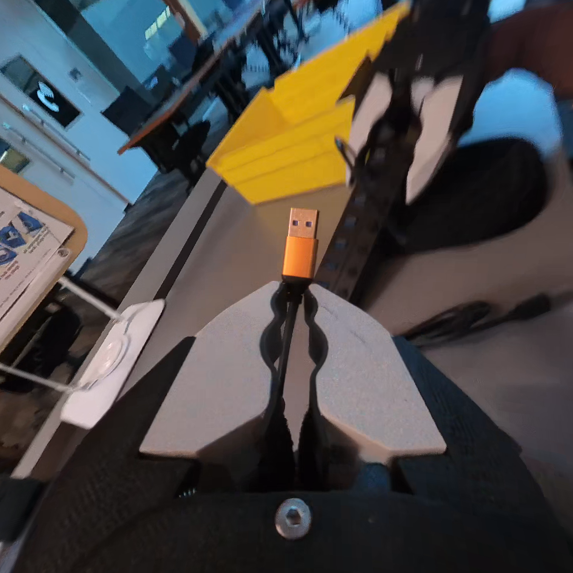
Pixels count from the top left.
Prompt: What is the depth value of the point at (378, 456)? Give it in mm. Leave out the unit.
Response: 60

Prompt: please estimate depth for the point at (212, 23)
Give it in mm. Leave out the unit.
Response: 5042

Prompt: Between the point at (378, 456) and the point at (209, 303), what's the distance? Give it in mm. Leave out the unit.
Response: 421

Prompt: Ranking the point at (209, 303) and the point at (30, 336) by distance from the camera, which comes out farther?
Response: point at (30, 336)

Prompt: depth of the point at (0, 120)
Give it in mm. Leave out the unit.
Response: 3933

Prompt: Depth of the point at (552, 199) from the viewer? Give it in mm. Leave out the unit.
Response: 239

